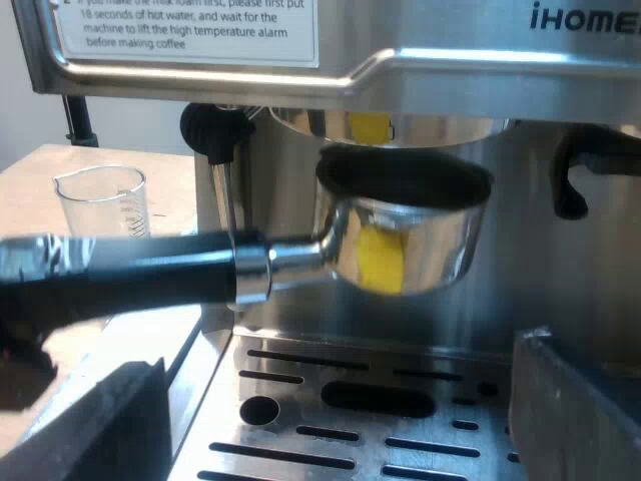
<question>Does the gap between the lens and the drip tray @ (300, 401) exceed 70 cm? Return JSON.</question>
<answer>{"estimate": false}</answer>
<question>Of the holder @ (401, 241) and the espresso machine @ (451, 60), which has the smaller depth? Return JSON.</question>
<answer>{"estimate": "espresso machine"}</answer>
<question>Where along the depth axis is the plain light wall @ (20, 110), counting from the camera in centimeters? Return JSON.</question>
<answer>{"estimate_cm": 109.5}</answer>
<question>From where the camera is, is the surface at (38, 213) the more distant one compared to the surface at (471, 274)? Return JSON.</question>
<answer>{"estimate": true}</answer>
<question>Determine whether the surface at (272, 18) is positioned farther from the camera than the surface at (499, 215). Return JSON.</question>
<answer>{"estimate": false}</answer>
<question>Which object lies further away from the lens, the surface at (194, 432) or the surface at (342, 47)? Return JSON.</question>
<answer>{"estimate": "surface at (194, 432)"}</answer>
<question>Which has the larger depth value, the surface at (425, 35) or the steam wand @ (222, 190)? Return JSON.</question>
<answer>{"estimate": "steam wand @ (222, 190)"}</answer>
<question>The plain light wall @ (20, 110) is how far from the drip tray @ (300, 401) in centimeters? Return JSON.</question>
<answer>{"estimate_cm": 100.8}</answer>
